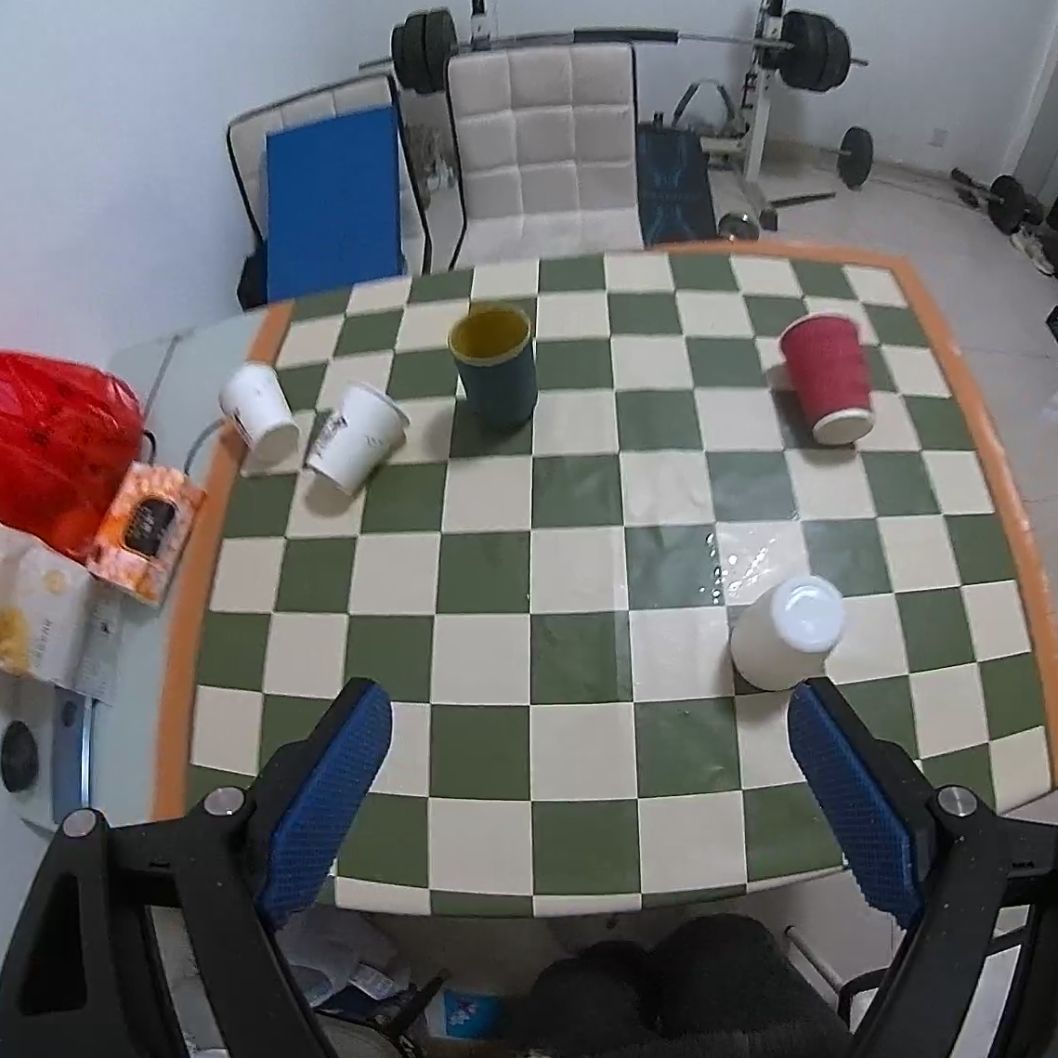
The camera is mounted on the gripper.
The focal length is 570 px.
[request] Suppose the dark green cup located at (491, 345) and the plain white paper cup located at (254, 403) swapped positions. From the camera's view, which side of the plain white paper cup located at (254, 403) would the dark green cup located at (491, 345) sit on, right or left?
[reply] left
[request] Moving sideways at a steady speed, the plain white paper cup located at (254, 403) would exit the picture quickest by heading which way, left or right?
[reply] left
